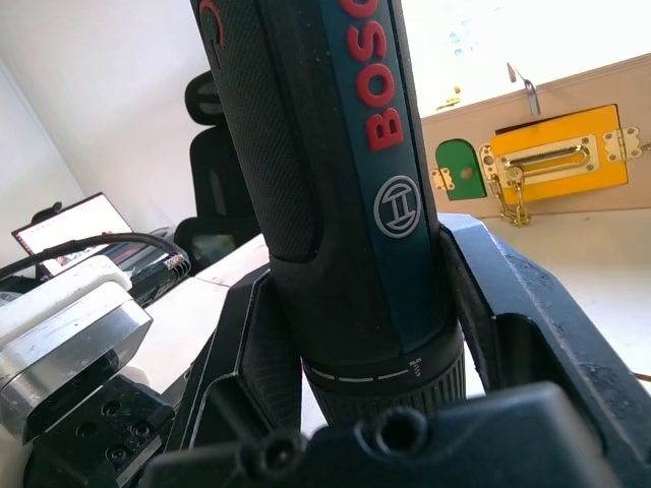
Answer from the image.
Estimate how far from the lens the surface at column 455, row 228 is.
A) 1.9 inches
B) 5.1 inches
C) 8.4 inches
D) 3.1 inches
D

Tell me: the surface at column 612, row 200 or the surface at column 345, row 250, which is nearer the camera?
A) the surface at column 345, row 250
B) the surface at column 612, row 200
A

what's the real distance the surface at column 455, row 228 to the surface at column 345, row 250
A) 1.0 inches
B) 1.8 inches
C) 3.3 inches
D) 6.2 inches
A

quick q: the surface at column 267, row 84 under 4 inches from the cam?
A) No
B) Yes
B

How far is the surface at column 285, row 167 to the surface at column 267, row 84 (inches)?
0.5 inches

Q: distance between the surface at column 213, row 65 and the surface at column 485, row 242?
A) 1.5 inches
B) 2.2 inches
B

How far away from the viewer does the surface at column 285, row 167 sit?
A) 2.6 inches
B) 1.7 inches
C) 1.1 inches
A

